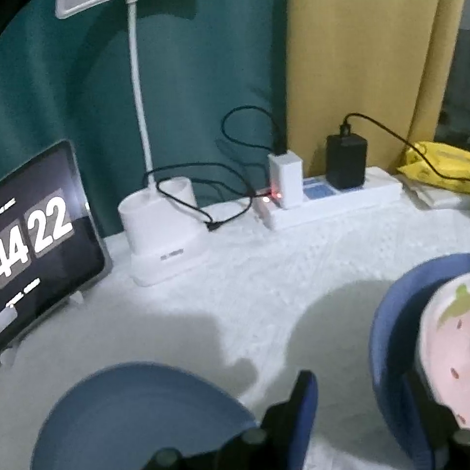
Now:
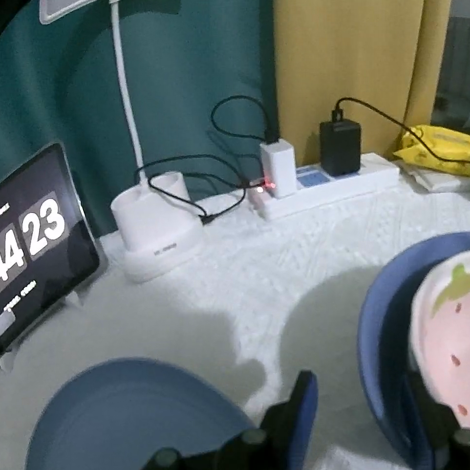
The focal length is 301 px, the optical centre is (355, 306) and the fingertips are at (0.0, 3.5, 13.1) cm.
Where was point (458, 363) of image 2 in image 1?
[457, 376]
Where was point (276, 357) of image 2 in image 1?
[284, 365]
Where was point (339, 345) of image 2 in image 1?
[347, 356]
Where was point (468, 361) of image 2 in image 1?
[466, 375]
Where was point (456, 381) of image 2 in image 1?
[455, 392]
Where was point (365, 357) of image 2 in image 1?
[376, 368]
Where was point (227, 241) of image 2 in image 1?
[234, 249]
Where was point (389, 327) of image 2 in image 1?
[396, 340]
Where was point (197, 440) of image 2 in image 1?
[206, 444]
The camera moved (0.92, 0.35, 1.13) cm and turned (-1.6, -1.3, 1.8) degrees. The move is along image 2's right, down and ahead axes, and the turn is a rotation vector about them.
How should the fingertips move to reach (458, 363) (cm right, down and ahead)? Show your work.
In image 1: (457, 376)
Lens distortion: small
Without the rotation = (457, 376) rotated by (1.6, 1.3, -1.8) degrees = (466, 364)
Parallax in x = 466 - 458 = 8 px, too small to triangulate
Depth by eye ≈ 16.9 cm
Right of the camera ≈ 6.1 cm
Down from the camera ≈ 3.4 cm
From the fingertips = (right, down, depth) - fingertips = (6.1, 3.4, 16.9) - (0.0, 3.5, 13.1) = (6.1, -0.1, 3.8) cm
Is that point where the fingertips would close? no
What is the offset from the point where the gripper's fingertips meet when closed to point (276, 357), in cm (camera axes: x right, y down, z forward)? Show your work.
In image 1: (284, 365)
Lens distortion: small
Without the rotation = (284, 365) rotated by (1.6, 1.3, -1.8) degrees = (293, 358)
Parallax in x = 293 - 276 = 17 px
Pixels from centre = 293 - 355 = -62 px
Depth = (focal length * move right - pixels from centre * move ahead) / parallax = (301 * 0.92 - (-62) * 1.13) / 17 = (276.92 - (-70.06)) / 17 = 346.98 / 17 = 20.4 cm
Right of the camera ≈ -5.5 cm
Down from the camera ≈ 3.6 cm
From the fingertips = (right, down, depth) - fingertips = (-5.5, 3.6, 20.4) - (0.0, 3.5, 13.1) = (-5.5, 0.1, 7.3) cm
Is that point where the fingertips would close? no
